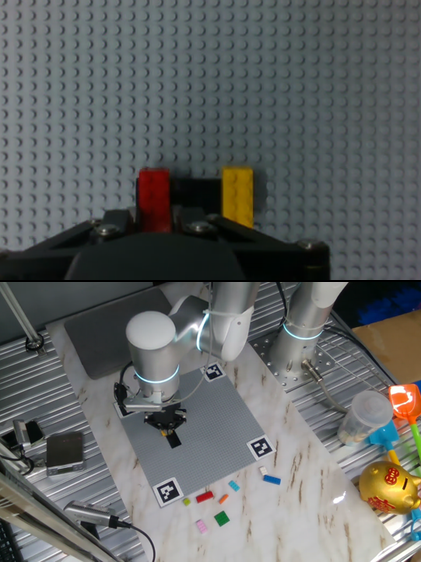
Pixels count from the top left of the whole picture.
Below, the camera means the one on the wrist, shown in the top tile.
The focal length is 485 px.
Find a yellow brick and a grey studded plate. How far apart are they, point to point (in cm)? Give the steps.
Yellow brick: pixel (238, 196), depth ≈ 26.3 cm
Grey studded plate: pixel (136, 77), depth ≈ 27.6 cm
Difference across the image ≈ 8.5 cm
Depth difference = 27.6 - 26.3 = 1.3 cm
Straight-line distance = √(difference across the image² + depth difference²) = √(8.5² + 1.3²) = 8.6 cm
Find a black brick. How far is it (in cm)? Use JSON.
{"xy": [192, 189], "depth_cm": 27.1}
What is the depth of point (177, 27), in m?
0.276
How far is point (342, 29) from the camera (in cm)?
27.5
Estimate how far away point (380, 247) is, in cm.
27.5
